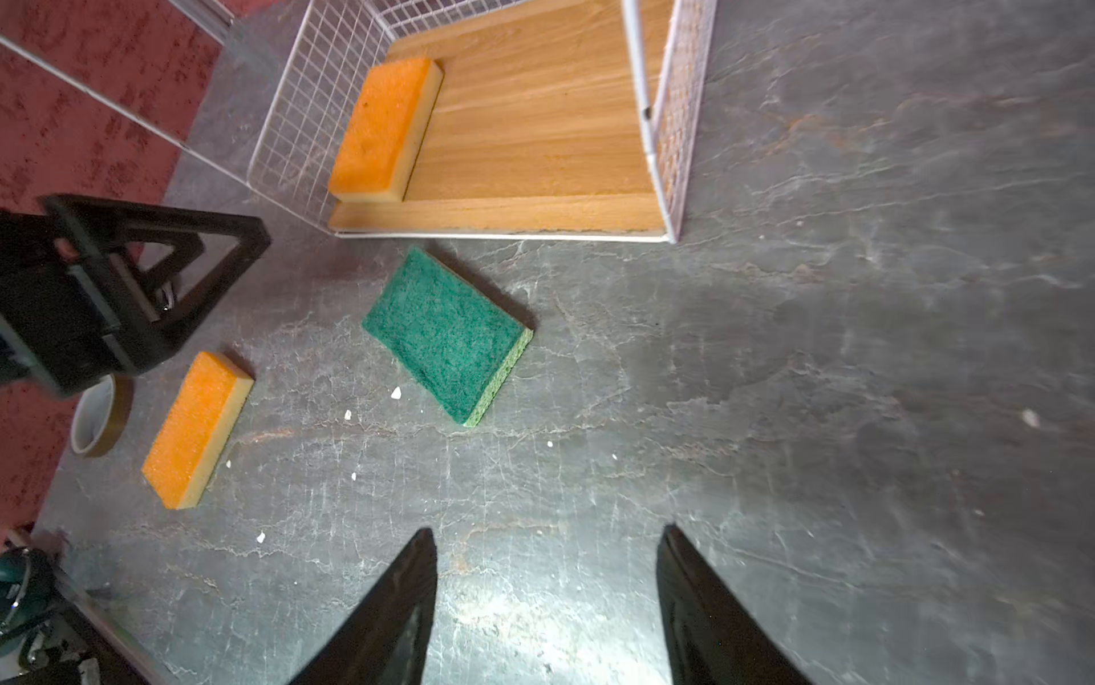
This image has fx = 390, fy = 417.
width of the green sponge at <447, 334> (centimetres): 6.9
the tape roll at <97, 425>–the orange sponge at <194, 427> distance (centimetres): 23.7
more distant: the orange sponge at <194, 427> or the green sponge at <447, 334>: orange sponge
